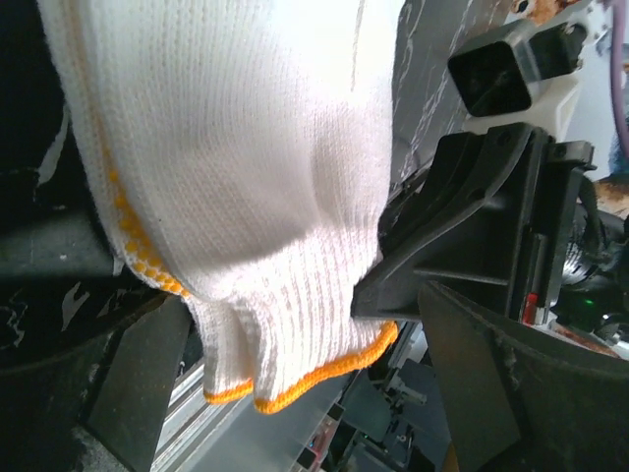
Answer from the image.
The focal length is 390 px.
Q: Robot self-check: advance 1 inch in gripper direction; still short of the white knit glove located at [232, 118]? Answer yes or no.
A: no
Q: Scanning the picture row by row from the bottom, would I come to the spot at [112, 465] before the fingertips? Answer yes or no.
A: yes
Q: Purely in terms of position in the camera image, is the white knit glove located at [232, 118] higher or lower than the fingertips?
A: higher
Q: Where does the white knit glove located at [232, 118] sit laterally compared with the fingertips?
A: left by 20 millimetres
